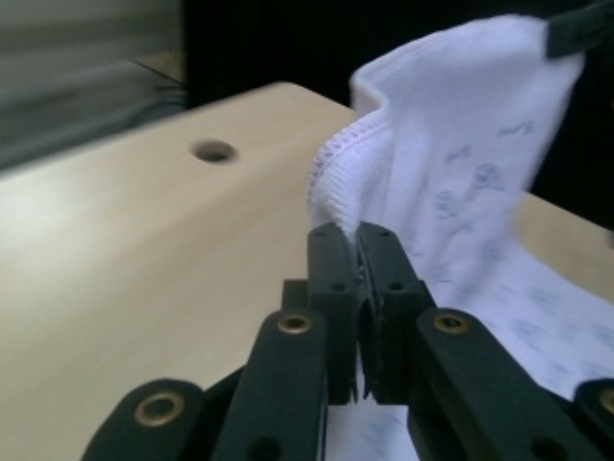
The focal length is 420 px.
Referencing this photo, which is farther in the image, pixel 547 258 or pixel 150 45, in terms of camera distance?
pixel 150 45

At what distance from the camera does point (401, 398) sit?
8.1 cm

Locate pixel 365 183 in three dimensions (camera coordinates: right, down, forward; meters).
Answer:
(0.019, -0.015, 0.133)

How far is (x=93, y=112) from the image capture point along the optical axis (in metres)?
1.754

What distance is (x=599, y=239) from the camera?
19.29 inches

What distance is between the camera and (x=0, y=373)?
24.9 cm

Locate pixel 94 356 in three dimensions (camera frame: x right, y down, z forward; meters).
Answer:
(-0.137, 0.081, 0.268)

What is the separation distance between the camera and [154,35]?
170.0 cm

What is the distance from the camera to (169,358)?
0.277 m

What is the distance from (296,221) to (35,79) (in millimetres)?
1403

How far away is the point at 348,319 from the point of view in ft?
0.260

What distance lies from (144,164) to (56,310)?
7.52 inches

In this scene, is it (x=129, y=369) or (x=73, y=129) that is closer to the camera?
(x=129, y=369)

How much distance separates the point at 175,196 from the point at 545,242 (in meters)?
0.402

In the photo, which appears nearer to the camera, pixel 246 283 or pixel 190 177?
pixel 246 283

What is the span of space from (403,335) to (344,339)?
11mm

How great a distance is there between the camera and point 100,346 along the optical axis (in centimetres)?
27.4
